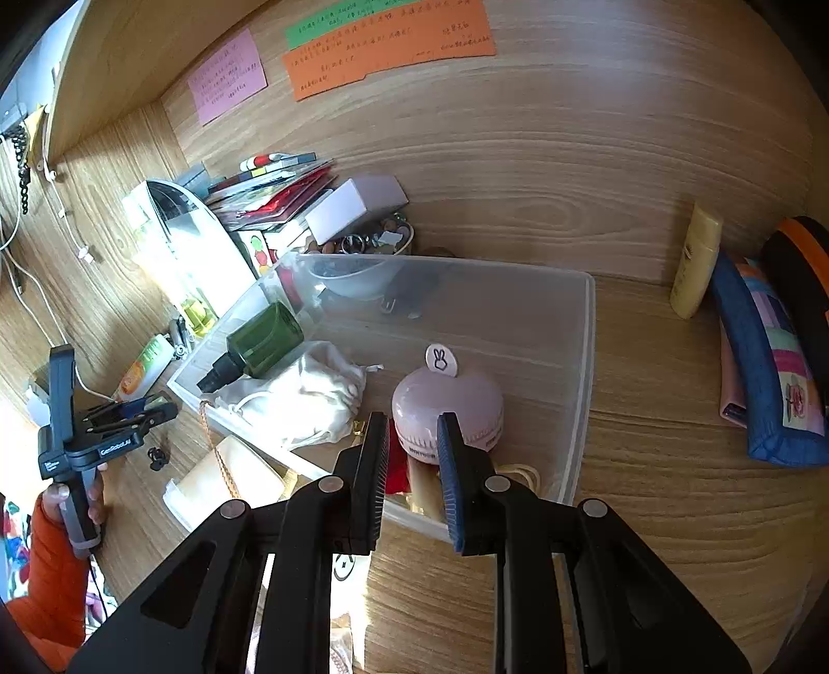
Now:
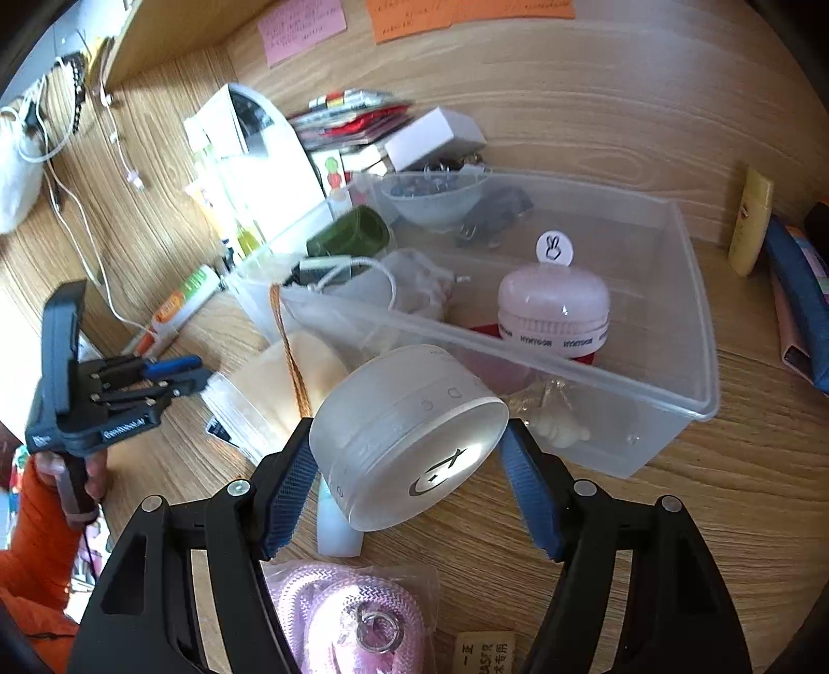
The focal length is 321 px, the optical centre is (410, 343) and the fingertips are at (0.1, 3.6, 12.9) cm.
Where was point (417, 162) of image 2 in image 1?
[338, 233]
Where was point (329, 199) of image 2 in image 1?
[260, 278]
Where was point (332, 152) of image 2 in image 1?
[255, 232]
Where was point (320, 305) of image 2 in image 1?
[240, 425]
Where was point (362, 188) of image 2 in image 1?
[287, 264]
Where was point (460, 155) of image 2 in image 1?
[382, 217]
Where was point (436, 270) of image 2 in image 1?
[346, 368]
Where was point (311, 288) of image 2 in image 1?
[232, 407]
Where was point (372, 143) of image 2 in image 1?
[292, 219]
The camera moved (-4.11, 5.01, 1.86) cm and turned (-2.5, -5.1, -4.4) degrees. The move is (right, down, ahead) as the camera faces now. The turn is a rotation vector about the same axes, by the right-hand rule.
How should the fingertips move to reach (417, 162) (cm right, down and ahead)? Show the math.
Match in image 1: (338, 233)
Lens distortion: too large to triangulate
Depth ≈ 26.3 cm
Right of the camera ≈ 0.7 cm
Down from the camera ≈ -16.9 cm
From the fingertips = (right, down, depth) − fingertips = (0.7, -16.9, 26.3) − (0.1, 3.6, 12.9) = (0.6, -20.5, 13.4) cm
Between the fingers? no
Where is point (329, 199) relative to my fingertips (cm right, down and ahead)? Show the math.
Match in image 1: (260, 278)
Lens distortion: too large to triangulate
Depth ≈ 23.5 cm
Right of the camera ≈ -6.6 cm
Down from the camera ≈ -11.7 cm
From the fingertips = (right, down, depth) − fingertips = (-6.6, -11.7, 23.5) − (0.1, 3.6, 12.9) = (-6.7, -15.3, 10.6) cm
Between the fingers? no
